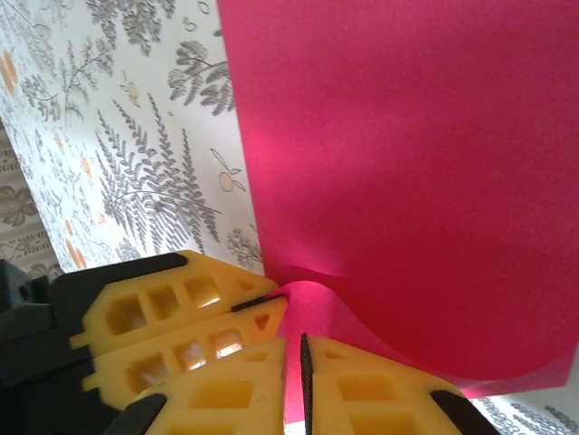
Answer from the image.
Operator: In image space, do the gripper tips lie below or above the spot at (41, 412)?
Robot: Above.
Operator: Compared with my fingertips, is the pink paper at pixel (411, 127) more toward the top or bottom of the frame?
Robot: Top.
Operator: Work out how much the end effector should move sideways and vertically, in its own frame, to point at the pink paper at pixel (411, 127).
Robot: 2.5 cm right, then 5.7 cm up.
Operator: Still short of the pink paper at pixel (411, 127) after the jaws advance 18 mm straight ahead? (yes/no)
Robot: No.
